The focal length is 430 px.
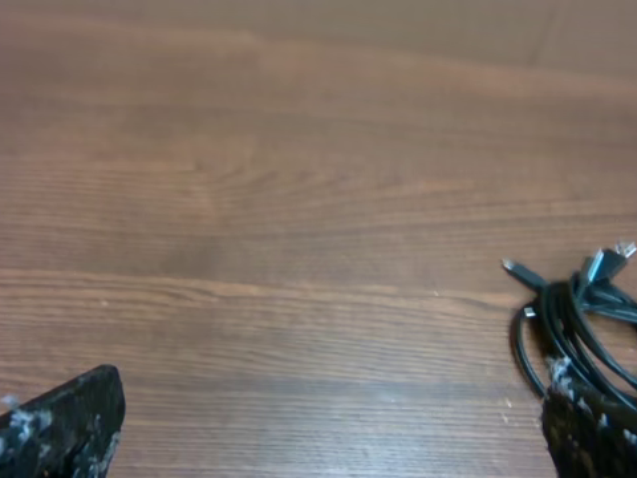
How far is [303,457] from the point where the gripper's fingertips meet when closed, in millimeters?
172

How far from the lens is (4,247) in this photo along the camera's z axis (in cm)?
31.5

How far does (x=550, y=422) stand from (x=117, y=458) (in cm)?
22.7

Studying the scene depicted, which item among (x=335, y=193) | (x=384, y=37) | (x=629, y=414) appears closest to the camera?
(x=629, y=414)

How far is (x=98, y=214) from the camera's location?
0.341 metres

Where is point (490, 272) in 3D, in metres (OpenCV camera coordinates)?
(0.136, 0.027, 0.335)

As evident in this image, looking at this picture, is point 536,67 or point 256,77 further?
point 536,67

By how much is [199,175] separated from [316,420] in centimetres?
22.6

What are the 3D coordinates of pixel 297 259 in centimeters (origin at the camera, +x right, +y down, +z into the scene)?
(-1.5, 1.6, 32.9)

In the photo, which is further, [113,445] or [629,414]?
[113,445]

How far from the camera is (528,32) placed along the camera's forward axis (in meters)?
0.538

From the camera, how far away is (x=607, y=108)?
0.515m

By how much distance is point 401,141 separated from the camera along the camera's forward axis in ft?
1.426

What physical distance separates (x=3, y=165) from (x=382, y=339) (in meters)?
0.339

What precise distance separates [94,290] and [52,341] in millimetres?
41

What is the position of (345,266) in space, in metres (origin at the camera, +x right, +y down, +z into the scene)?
(0.021, 0.021, 0.329)

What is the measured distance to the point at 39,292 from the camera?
294 mm

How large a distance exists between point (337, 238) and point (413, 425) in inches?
5.90

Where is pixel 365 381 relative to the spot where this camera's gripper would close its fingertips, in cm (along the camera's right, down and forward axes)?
(2.6, 5.6, 17.6)

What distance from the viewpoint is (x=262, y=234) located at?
34.1 centimetres

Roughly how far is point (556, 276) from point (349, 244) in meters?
0.170

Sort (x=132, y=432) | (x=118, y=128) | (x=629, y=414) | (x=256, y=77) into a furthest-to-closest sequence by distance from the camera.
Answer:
(x=256, y=77)
(x=118, y=128)
(x=132, y=432)
(x=629, y=414)

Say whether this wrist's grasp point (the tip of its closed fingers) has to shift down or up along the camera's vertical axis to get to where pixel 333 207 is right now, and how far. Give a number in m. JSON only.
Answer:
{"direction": "up", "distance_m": 0.060}

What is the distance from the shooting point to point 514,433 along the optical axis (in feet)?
0.845

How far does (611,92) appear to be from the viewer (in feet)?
1.785

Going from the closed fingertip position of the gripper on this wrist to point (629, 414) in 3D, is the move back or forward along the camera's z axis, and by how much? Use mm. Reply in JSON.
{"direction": "back", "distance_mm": 25}
